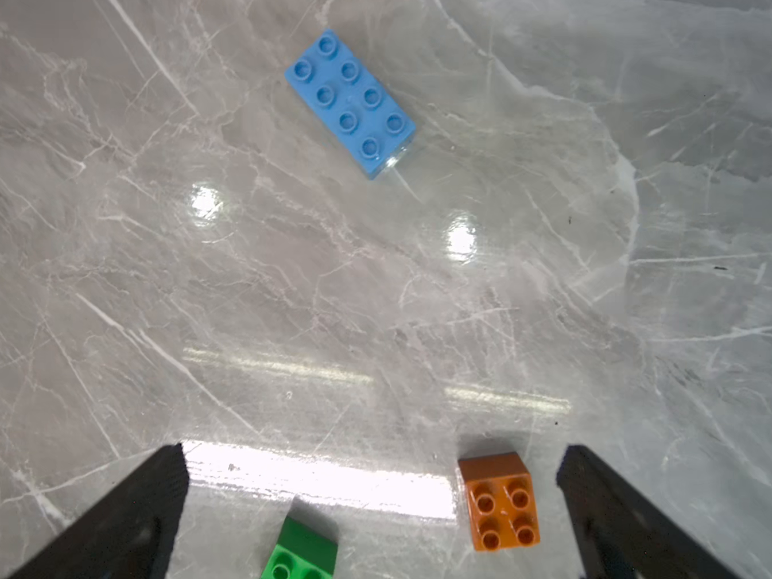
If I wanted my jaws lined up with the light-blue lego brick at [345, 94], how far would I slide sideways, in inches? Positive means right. -0.6
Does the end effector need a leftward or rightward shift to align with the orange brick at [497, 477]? right
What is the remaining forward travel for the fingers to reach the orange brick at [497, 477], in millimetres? 58
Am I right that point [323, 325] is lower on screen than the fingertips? no
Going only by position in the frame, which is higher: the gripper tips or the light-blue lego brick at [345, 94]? the light-blue lego brick at [345, 94]
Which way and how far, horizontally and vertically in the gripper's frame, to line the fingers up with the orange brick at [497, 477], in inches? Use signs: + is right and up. (2.3, -3.5)
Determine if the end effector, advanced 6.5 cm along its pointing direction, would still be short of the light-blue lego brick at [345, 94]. yes
